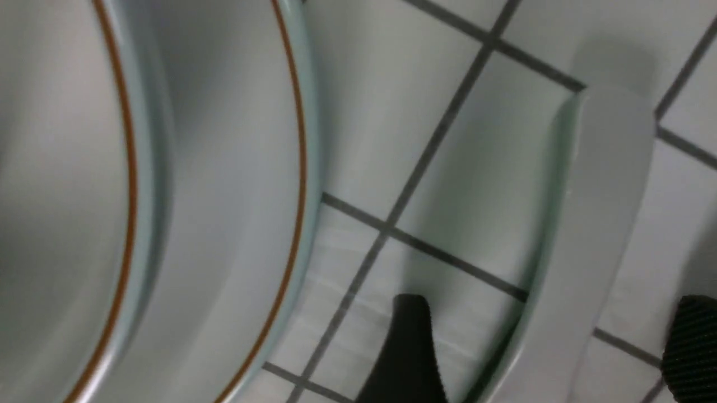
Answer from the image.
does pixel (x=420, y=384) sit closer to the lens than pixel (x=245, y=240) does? Yes
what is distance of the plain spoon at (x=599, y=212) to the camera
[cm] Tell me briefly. 10.7 cm.
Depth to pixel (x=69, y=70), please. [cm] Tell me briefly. About 9.9 cm from the camera.
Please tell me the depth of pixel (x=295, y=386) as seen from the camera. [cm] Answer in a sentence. The depth is 12.1 cm.
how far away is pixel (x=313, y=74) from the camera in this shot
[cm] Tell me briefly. Roughly 9.9 cm.
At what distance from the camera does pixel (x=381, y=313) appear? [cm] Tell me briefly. About 11.6 cm from the camera.
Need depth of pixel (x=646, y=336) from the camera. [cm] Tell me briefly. Looks like 11.5 cm.
